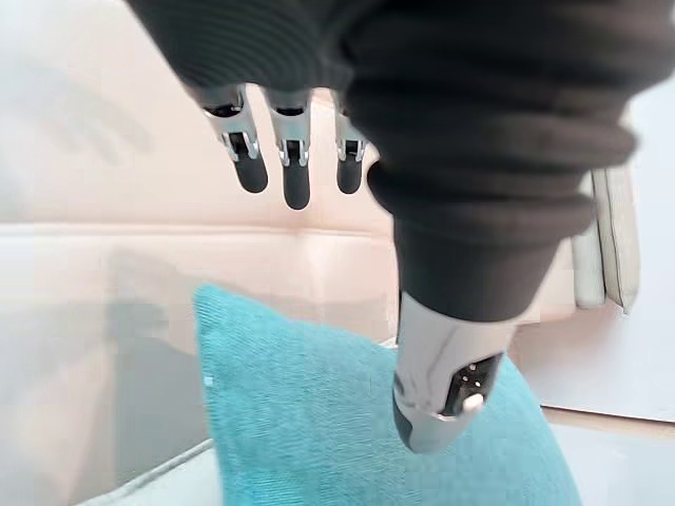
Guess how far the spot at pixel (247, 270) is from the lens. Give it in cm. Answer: About 28.6 cm from the camera.
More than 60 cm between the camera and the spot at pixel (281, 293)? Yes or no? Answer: no
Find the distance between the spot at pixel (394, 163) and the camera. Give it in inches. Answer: It's 2.2 in away.
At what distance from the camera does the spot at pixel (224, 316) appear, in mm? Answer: Close to 215 mm.
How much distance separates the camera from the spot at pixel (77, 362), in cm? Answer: 19.0 cm from the camera.
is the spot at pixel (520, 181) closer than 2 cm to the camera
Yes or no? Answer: no
